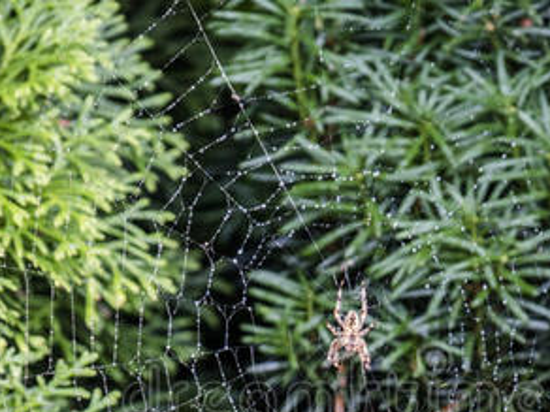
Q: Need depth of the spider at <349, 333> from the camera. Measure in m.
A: 0.634 m
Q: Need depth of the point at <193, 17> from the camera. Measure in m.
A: 0.710 m
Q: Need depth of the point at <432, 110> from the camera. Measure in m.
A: 0.627 m
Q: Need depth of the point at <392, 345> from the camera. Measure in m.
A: 0.642 m
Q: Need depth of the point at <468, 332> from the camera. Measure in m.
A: 0.632 m
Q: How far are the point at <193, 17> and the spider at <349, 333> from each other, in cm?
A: 15.9 cm
